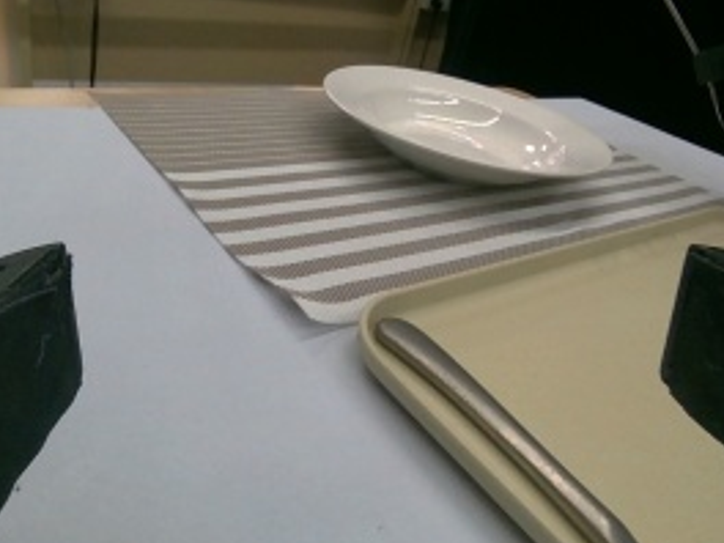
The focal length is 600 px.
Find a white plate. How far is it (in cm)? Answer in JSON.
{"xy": [462, 127], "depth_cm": 50.0}
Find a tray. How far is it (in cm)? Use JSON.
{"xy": [552, 319], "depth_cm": 27.9}
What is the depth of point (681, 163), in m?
0.569
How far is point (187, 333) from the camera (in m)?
0.227
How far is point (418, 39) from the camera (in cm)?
205.3
